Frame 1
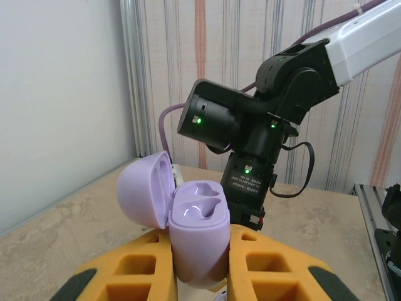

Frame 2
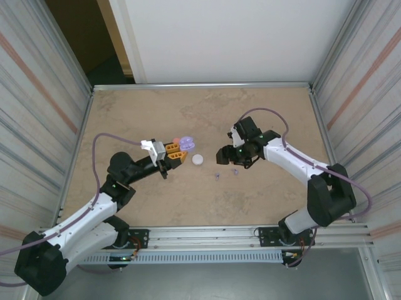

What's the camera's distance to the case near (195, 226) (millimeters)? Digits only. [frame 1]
73
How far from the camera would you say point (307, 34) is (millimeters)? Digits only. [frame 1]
300
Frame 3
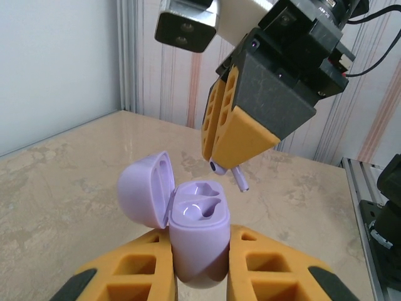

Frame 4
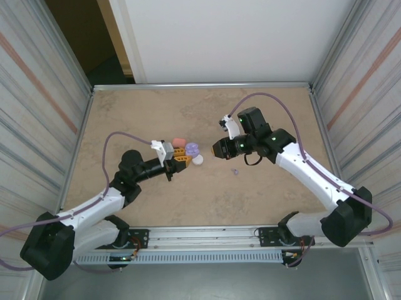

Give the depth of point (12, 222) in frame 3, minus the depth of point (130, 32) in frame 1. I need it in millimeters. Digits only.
-449
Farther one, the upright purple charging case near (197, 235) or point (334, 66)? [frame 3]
point (334, 66)
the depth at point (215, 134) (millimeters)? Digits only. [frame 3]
178
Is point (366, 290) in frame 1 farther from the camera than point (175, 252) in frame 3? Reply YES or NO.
YES
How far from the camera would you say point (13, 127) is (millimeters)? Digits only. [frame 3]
618
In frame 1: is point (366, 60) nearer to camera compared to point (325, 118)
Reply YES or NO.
YES
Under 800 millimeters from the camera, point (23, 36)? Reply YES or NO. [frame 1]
YES
